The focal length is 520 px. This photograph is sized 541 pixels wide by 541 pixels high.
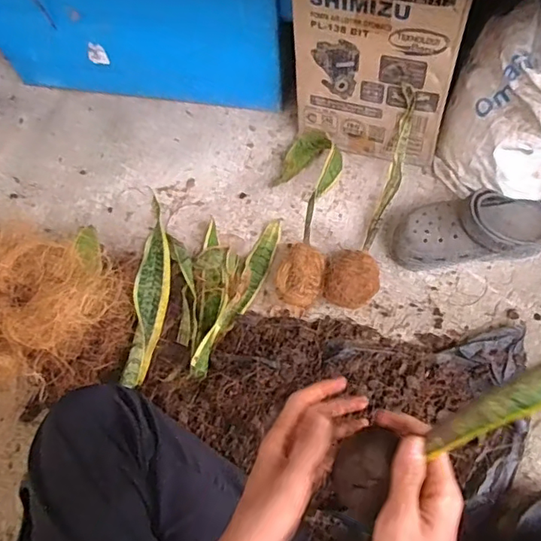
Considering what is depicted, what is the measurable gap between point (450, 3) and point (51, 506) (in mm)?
745

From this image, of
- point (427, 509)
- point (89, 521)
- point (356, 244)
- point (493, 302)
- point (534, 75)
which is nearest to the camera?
point (427, 509)

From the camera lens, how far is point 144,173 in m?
0.957

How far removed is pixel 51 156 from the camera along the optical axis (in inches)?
40.09

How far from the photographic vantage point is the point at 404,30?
70.0cm

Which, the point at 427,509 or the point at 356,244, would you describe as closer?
the point at 427,509

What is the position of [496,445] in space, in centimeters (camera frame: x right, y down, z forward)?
(29.2, 22.6, 65.7)

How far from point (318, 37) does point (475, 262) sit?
0.410m

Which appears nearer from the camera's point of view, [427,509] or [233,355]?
[427,509]

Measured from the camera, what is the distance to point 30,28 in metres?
0.957

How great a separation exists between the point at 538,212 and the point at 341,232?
302 mm

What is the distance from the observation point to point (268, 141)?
3.183 ft

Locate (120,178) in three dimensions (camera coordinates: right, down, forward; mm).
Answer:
(-269, -165, 960)

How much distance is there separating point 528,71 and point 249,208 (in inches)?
18.17

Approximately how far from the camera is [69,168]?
99.2 centimetres

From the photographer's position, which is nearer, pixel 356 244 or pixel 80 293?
pixel 80 293

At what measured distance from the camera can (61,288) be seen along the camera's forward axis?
74.0 centimetres

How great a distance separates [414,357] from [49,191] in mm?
704

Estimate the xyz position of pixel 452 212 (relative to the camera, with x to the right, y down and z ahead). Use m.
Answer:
(0.272, -0.085, 0.769)

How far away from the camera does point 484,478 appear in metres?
0.643

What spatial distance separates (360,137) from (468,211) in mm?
235

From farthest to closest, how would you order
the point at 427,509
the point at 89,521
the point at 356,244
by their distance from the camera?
the point at 356,244, the point at 89,521, the point at 427,509

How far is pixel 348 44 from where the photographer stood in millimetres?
755
